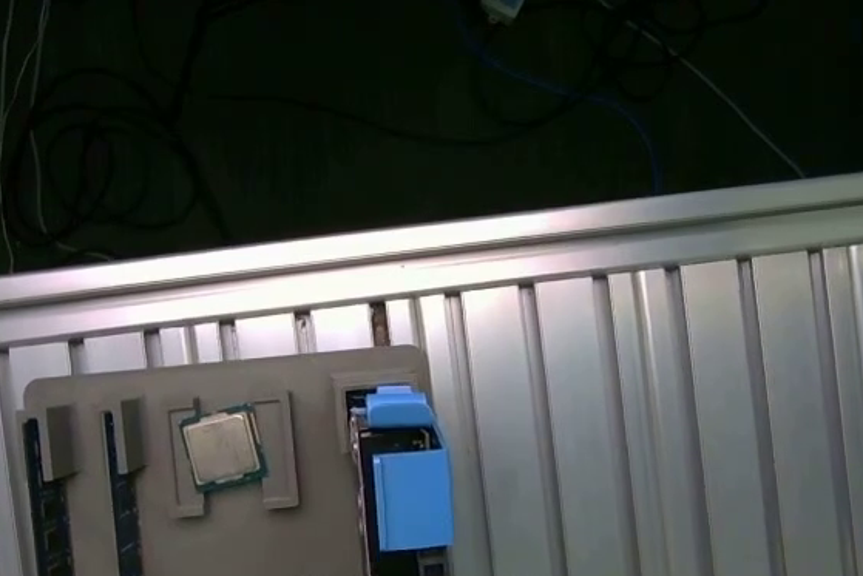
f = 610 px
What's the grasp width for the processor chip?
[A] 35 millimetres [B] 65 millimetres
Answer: [A]
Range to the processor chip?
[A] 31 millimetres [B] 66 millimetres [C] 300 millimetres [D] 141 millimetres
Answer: [C]
